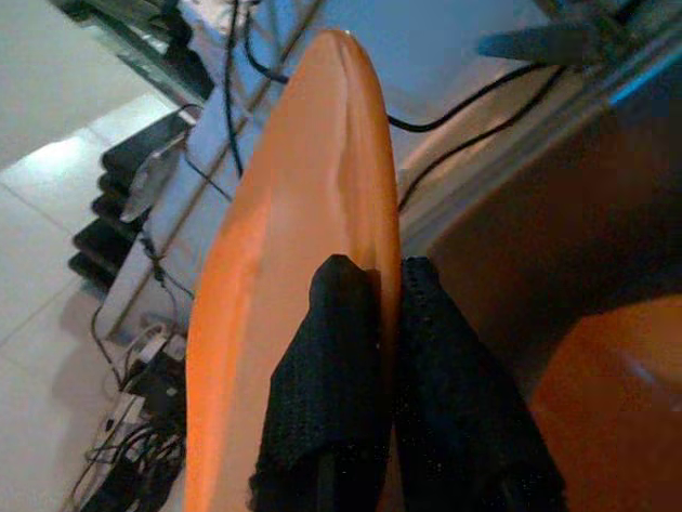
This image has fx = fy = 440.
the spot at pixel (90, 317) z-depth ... 86.8 centimeters.
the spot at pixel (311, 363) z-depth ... 6.5 centimeters.
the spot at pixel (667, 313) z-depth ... 30.5 centimeters.
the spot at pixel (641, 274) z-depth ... 32.7 centimeters.
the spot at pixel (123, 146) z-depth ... 62.6 centimeters.
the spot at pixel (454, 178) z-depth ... 40.5 centimeters.
